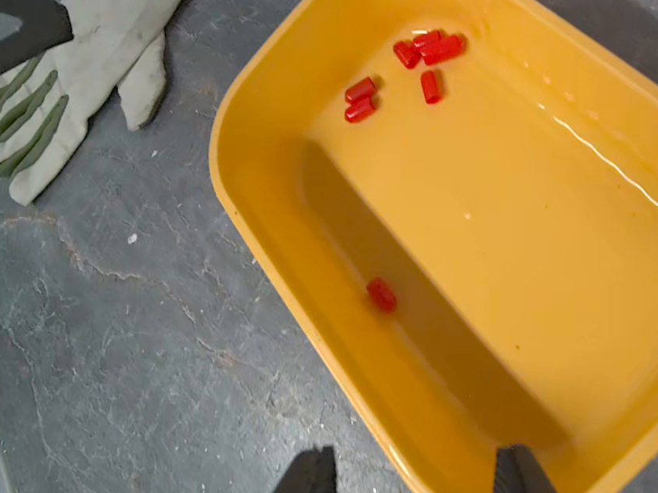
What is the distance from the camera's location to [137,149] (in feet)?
1.374

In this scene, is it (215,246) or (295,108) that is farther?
(215,246)

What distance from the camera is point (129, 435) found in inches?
14.21

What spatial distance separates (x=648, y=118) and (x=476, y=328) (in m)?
0.121

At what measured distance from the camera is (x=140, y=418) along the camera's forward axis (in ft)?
1.179

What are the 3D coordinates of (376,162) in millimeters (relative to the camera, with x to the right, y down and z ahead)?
(29, -47, 308)

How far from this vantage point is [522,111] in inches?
10.53

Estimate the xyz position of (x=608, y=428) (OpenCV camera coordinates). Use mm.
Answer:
(121, 73, 219)

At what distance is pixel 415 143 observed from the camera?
0.297 meters

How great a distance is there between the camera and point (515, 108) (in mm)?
270

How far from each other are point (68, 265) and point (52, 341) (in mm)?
50

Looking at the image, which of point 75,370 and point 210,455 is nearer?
point 210,455

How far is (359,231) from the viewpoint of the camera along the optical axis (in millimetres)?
303

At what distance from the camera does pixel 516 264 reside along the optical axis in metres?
0.253

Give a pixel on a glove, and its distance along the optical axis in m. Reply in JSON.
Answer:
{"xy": [96, 35], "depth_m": 0.468}

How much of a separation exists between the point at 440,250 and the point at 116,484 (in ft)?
0.783

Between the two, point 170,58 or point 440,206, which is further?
point 170,58

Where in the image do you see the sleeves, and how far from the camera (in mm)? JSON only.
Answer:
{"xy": [426, 46], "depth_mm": 295}

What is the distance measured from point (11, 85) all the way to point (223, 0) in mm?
222

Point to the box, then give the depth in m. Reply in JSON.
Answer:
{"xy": [494, 231], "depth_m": 0.263}
